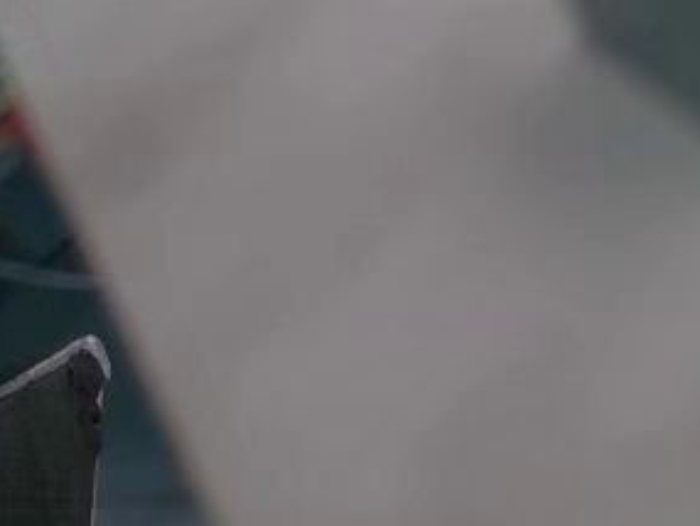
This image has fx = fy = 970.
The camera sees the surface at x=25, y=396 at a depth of 3.4 in.
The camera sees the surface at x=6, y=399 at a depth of 3.3 in.
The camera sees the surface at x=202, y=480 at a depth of 8.2 in.
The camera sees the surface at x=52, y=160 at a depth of 12.0 in.
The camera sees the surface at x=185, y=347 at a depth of 9.2 in.
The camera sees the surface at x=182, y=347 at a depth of 9.2 in.
